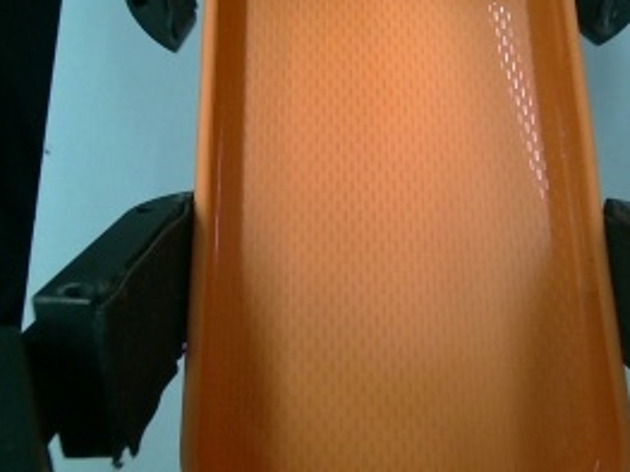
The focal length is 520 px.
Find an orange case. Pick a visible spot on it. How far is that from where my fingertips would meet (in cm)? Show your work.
Where the fingertips would meet: pixel (386, 215), depth: about 11.2 cm
Orange case: pixel (406, 348), depth: about 9.8 cm
Forward = object depth - fingertip depth = 9.8 - 11.2 = -1.4 cm
Right of the fingertips: about 0.3 cm
Down from the fingertips: about 2.4 cm
Distance = sqrt(forward^2 + right^2 + down^2) = sqrt((-1.4)^2 + 0.3^2 + 2.4^2) = 2.8 cm
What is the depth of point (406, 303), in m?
0.100
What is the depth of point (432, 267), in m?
0.102
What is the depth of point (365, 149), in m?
0.106
